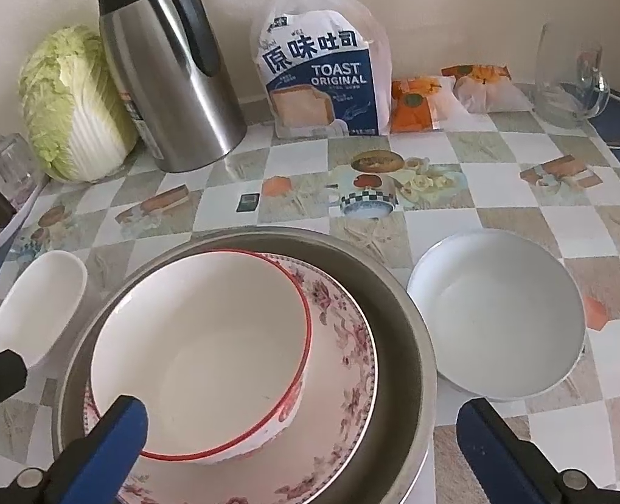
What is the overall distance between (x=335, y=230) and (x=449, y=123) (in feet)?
0.633

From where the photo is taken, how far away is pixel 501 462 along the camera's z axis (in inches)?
2.83

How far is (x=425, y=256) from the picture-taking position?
0.227m

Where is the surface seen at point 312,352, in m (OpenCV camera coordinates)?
(0.002, 0.062, 0.226)

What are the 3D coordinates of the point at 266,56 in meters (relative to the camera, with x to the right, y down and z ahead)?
(-0.042, -0.198, 0.339)

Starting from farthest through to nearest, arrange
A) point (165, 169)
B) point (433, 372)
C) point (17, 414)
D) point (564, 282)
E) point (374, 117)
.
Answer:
1. point (165, 169)
2. point (374, 117)
3. point (17, 414)
4. point (564, 282)
5. point (433, 372)

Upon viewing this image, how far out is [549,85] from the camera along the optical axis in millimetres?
381

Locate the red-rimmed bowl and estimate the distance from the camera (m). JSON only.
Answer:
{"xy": [201, 360], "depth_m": 0.221}

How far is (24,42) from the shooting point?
1.325ft

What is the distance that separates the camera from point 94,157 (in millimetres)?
411

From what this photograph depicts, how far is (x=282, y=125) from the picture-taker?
0.409 meters

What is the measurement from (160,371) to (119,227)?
0.238 meters

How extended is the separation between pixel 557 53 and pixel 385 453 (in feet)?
1.589

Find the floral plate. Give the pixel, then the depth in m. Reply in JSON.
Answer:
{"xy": [341, 347], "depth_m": 0.212}

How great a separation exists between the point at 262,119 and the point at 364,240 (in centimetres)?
25.5

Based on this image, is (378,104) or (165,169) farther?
(165,169)

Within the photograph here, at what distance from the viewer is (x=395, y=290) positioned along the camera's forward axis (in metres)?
0.213

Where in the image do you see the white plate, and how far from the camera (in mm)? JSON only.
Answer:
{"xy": [499, 323], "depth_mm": 220}

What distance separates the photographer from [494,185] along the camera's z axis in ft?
1.083

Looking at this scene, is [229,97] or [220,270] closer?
[220,270]
